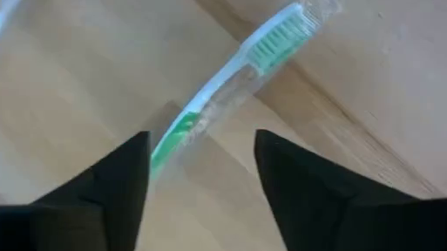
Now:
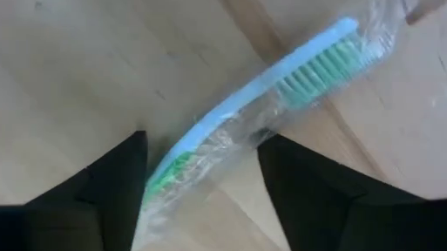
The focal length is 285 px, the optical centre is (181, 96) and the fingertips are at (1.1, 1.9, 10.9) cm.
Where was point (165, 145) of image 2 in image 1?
[173, 112]
